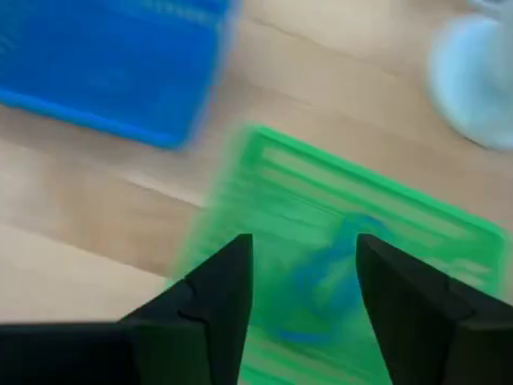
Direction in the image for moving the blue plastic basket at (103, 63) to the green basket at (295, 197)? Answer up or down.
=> down
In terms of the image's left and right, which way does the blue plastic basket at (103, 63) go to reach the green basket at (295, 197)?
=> right
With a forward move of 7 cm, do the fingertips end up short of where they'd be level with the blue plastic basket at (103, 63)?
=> yes
